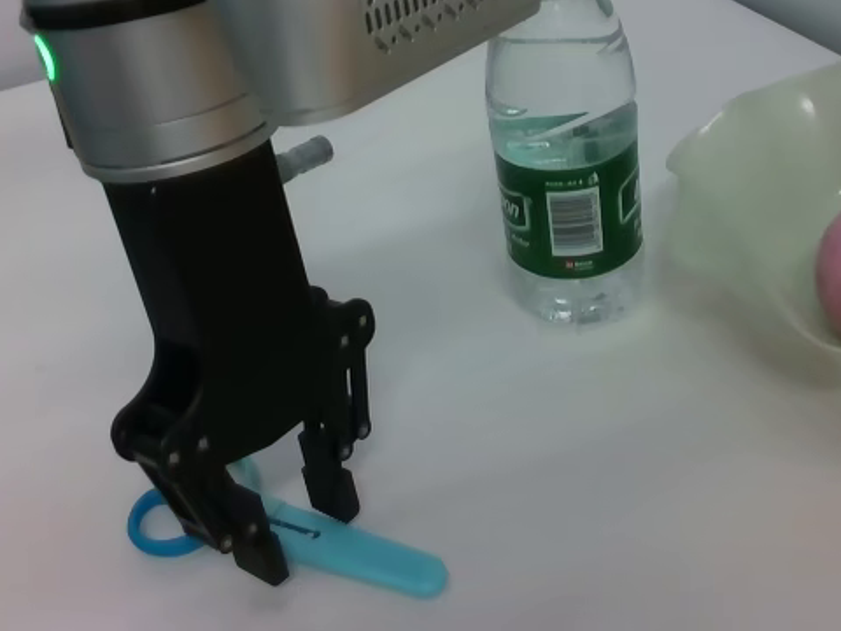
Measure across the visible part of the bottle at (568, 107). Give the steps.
True size ≈ 5.7 cm
Opposite edges: (489, 112), (635, 103)
Size in the image = √((635 - 489)² + (112 - 103)²) = 146 px
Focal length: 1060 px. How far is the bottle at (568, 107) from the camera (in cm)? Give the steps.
Depth = focal length × true size / size in the image = 1060 × 5.7 / 146 = 41.4 cm
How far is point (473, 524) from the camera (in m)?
0.38
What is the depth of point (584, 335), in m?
0.46
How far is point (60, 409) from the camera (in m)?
0.46
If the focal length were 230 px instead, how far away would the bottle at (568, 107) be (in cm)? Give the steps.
Depth = focal length × true size / size in the image = 230 × 5.7 / 146 = 9.0 cm
